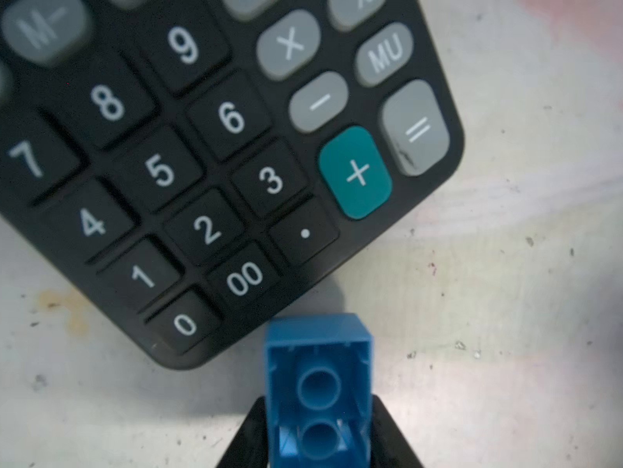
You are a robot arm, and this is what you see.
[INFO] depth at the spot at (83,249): 0.067 metres.
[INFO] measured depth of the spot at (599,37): 0.100 metres.
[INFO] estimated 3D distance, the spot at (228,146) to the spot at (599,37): 0.140 metres.
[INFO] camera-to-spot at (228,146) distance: 0.070 metres.
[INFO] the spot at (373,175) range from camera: 0.078 metres.
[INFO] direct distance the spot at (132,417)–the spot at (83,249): 0.063 metres.
